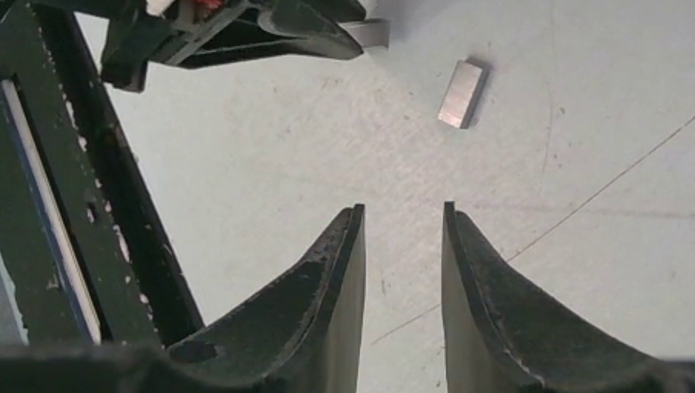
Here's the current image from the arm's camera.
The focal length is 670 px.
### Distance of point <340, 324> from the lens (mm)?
Around 96 millimeters

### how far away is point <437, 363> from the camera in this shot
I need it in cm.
Around 28.6 centimeters

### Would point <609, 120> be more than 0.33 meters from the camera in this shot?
No

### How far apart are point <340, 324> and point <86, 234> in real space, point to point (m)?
Around 0.374 meters

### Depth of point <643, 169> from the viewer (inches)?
Around 9.1 inches

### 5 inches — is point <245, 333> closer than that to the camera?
Yes

